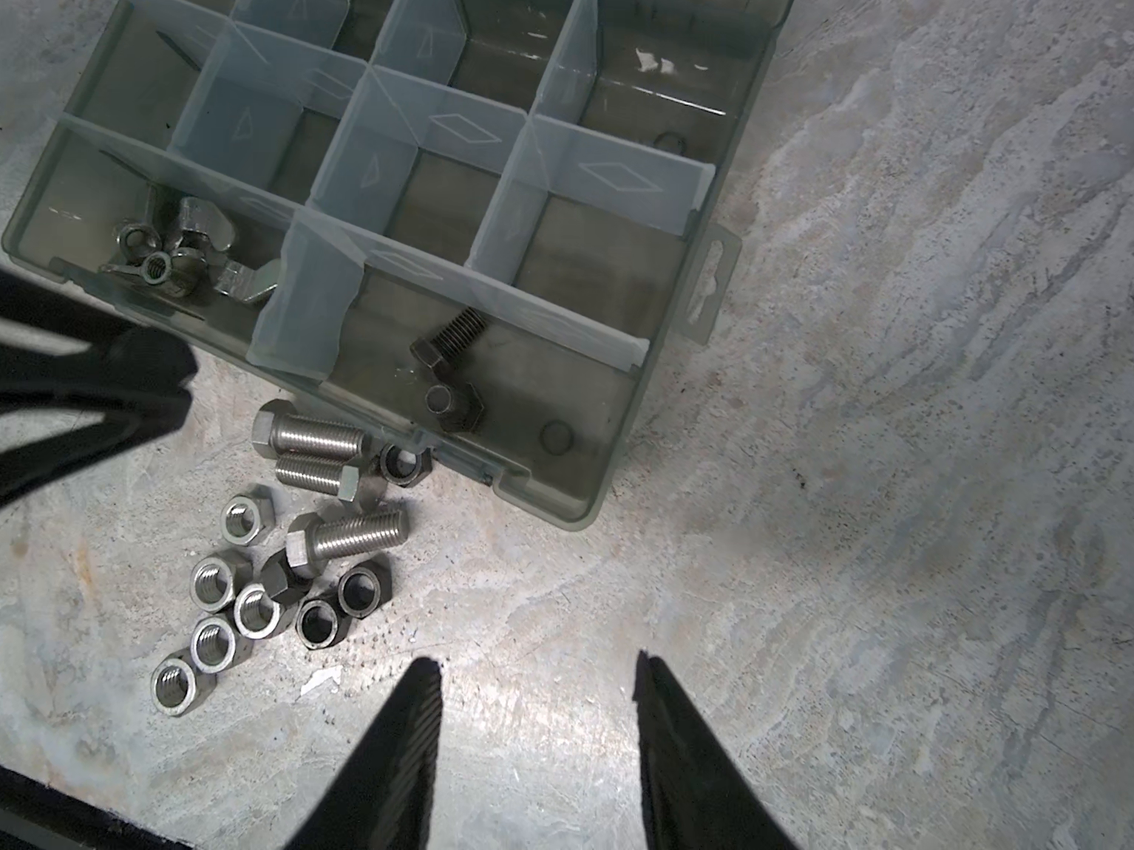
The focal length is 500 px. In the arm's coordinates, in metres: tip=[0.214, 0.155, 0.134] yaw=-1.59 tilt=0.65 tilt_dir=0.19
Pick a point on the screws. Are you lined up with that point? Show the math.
Screws: pixel (319, 442)
Where the gripper would land, going straight down: (569, 573)
Error right in the picture ≈ -0.114 m
Error up in the picture ≈ 0.055 m
Picture right, in the arm's axes = (cos(yaw), sin(yaw)) = (cos(-1.59), sin(-1.59)) = (-0.019, -1.000)
Picture up, in the arm's axes = (-sin(yaw), cos(yaw)) = (1.000, -0.019)
Move = error right × picture right + error up × picture up = -0.114 × (-0.019, -1.000) + 0.055 × (1.000, -0.019) = (0.057, 0.113) m
Target = tip + move = (0.214, 0.155) + (0.057, 0.113) = (0.271, 0.268) m
Distance to move = √(0.057² + 0.113²) = 0.127 m
Lined up (within 0.02 m)? 0.127 ≥ 0.02, so no
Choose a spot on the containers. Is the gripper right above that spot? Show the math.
Containers: pixel (602, 485)
Where the gripper would land, going straight down: (569, 573)
Error right in the picture ≈ 0.014 m
Error up in the picture ≈ 0.035 m
Picture right, in the arm's axes = (cos(yaw), sin(yaw)) = (cos(-1.59), sin(-1.59)) = (-0.019, -1.000)
Picture up, in the arm's axes = (-sin(yaw), cos(yaw)) = (1.000, -0.019)
Move = error right × picture right + error up × picture up = 0.014 × (-0.019, -1.000) + 0.035 × (1.000, -0.019) = (0.035, -0.015) m
Target = tip + move = (0.214, 0.155) + (0.035, -0.015) = (0.249, 0.140) m
Distance to move = √(0.035² + (-0.015)²) = 0.038 m
Lined up (within 0.02 m)? 0.038 ≥ 0.02, so no
